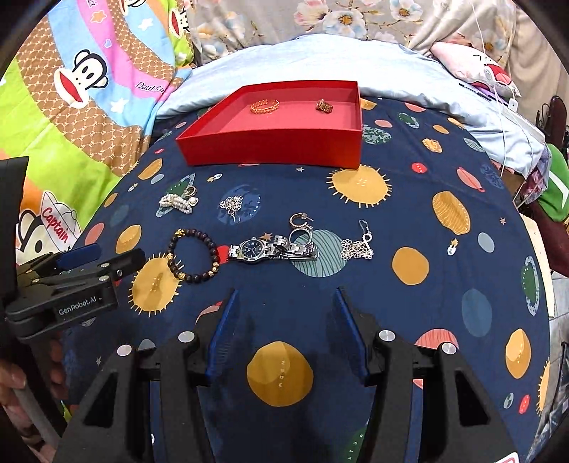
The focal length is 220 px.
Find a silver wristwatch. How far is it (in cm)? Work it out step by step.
Pixel: (255, 249)
Edge pixels: (228, 250), (315, 247)
Size in the image = √((315 − 228)² + (250 − 247)²) = 87 px
Actual size ≈ 7.7 cm
Distance = focal length × actual size ÷ size in the image = 220 × 7.7 ÷ 87 = 19.5 cm
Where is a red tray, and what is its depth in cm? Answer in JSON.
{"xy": [295, 134], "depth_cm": 21.6}
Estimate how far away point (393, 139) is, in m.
0.268
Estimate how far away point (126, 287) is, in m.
0.190
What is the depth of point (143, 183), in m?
0.301
